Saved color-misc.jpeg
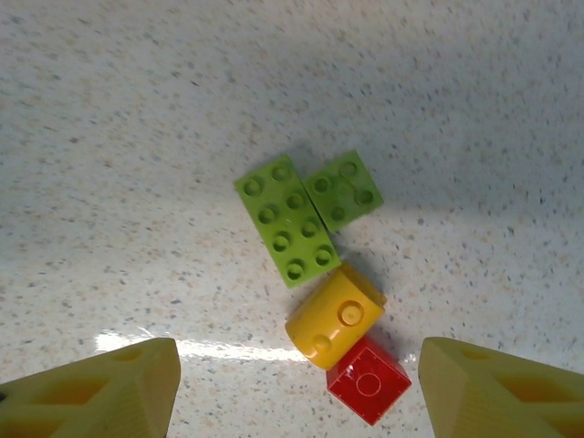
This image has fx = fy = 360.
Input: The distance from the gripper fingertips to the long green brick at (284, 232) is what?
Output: 9.6 cm.
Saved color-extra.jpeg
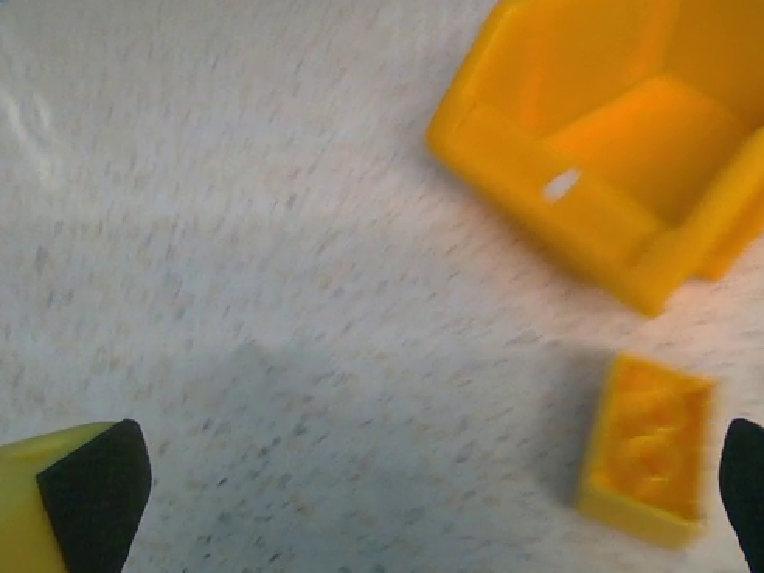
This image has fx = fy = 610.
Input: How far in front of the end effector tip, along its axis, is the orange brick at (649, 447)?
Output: 6.0 cm.
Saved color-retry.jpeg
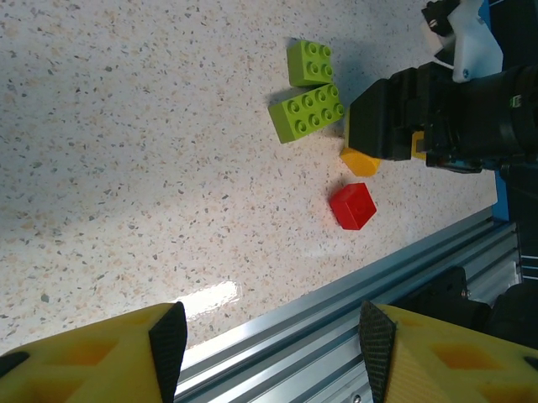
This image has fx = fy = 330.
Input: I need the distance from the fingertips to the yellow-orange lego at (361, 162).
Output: 23.7 cm.
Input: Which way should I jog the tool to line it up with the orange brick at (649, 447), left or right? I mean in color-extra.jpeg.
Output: Right.
